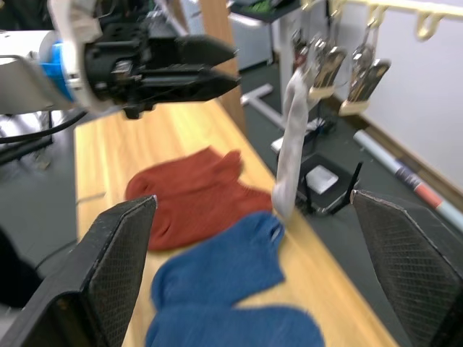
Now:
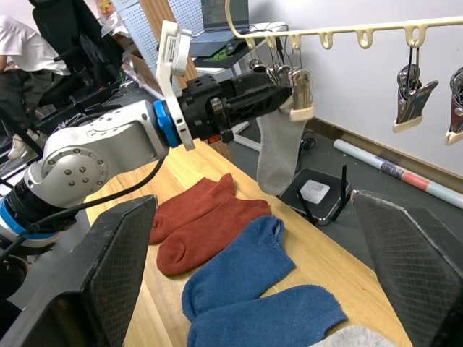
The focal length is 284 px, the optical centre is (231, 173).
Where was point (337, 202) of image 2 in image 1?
[341, 196]
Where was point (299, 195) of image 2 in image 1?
[304, 180]
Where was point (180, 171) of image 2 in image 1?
[185, 132]
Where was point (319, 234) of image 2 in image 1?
[319, 247]
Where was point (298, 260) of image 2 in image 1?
[290, 273]
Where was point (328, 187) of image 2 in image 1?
[336, 178]
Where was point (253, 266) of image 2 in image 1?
[239, 266]
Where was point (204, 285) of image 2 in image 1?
[180, 272]
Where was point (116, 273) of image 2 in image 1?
on the gripper
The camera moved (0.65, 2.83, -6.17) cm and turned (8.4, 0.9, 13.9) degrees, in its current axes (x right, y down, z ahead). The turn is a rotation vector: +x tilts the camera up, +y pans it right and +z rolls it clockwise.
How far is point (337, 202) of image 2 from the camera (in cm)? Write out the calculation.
Same point in image 1: (341, 196)
Lens distortion: small
With the camera's turn undone = (341, 196) rotated by (-8.4, -0.9, -13.9) degrees = (345, 211)
Parallax in y = 211 − 202 = 9 px, too small to triangulate
Depth by eye ≈ 110.9 cm
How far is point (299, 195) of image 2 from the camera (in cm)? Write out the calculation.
Same point in image 1: (304, 180)
Lens distortion: small
With the camera's turn undone = (304, 180) rotated by (-8.4, -0.9, -13.9) degrees = (305, 204)
Parallax in y = 204 − 195 = 9 px, too small to triangulate
Depth by eye ≈ 116.2 cm
